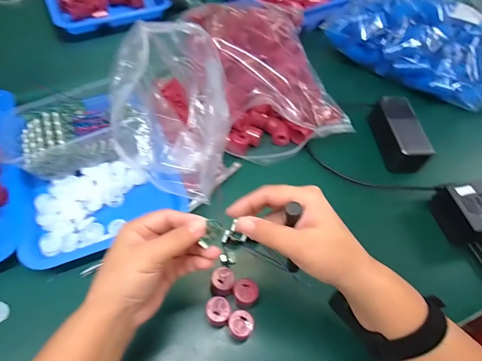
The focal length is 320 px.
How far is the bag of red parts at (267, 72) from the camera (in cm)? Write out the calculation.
Edges: (238, 1), (292, 156)
Actual span ≈ 29.7 cm
Span in pixels = sqrt((292 - 238)^2 + (156 - 1)^2) = 164 px
Depth = focal length * actual span / span in pixels = 320 * 29.7 / 164 = 58.0 cm
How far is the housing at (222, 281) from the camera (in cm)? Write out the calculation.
Edges: (222, 266), (222, 296)
Actual span ≈ 3.8 cm
Span in pixels = 296 - 266 = 30 px
Depth = focal length * actual span / span in pixels = 320 * 3.8 / 30 = 40.5 cm
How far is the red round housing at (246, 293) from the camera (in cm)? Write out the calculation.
Edges: (246, 278), (246, 308)
Actual span ≈ 3.7 cm
Span in pixels = 308 - 278 = 30 px
Depth = focal length * actual span / span in pixels = 320 * 3.7 / 30 = 39.5 cm
